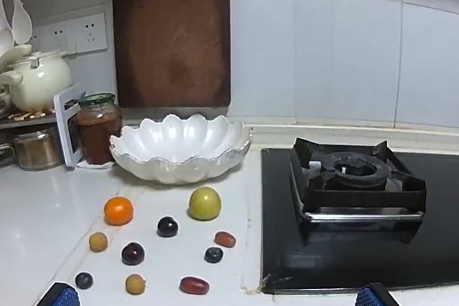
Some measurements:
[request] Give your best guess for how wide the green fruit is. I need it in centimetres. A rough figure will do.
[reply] About 5 cm.
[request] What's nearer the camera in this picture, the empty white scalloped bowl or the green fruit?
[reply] The green fruit.
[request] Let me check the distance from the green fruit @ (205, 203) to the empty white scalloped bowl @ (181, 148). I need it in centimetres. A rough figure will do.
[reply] About 29 cm.
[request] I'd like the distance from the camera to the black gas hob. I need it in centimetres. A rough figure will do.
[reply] About 46 cm.
